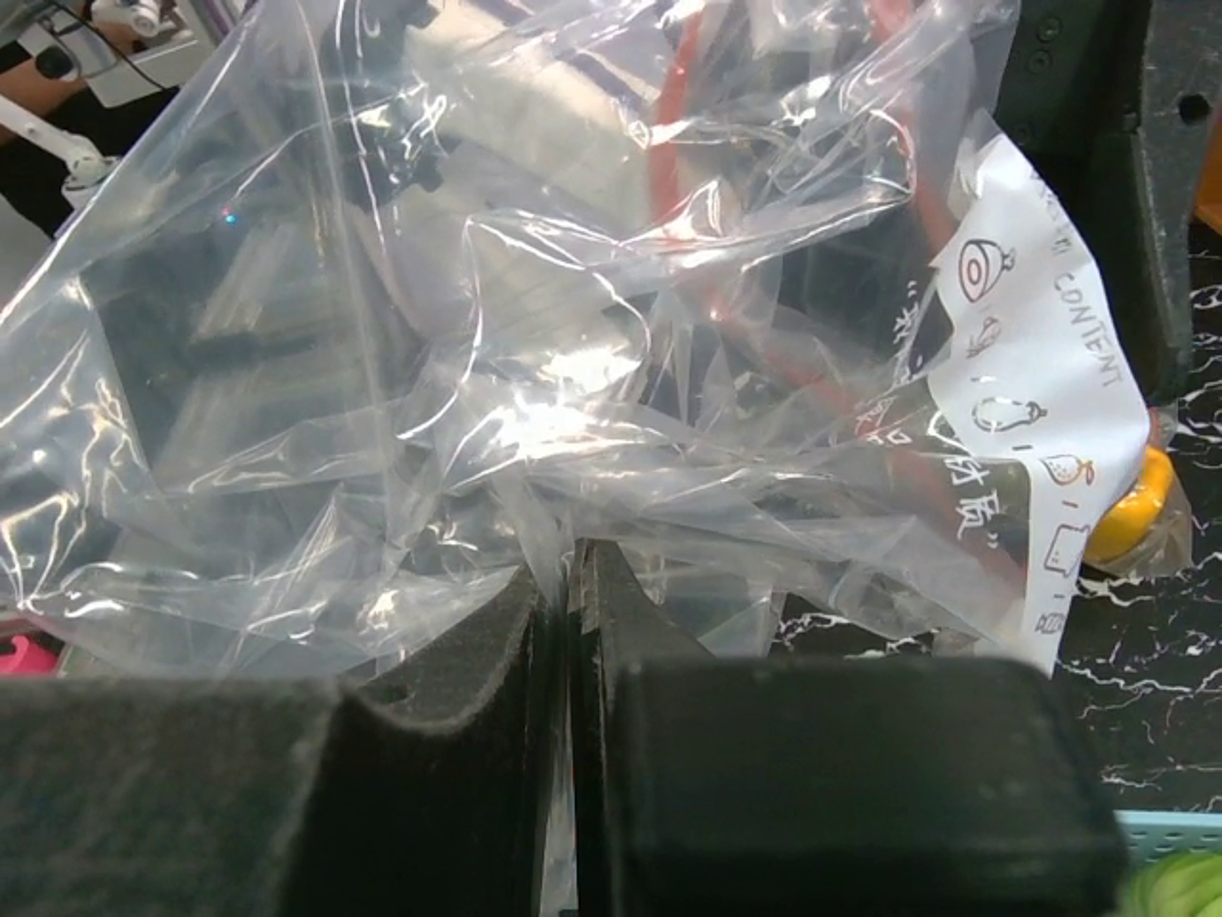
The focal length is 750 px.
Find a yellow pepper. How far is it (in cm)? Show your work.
Position in the image: (1127, 524)
Edges: (1102, 562), (1167, 458)
Span in pixels = sqrt((1167 - 1102)^2 + (562 - 458)^2) = 123 px
True span ≈ 7.6 cm
Depth = focal length * true span / span in pixels = 750 * 7.6 / 123 = 46.3 cm
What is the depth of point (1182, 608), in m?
0.49
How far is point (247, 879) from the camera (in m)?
0.03
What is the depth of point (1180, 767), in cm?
42.6
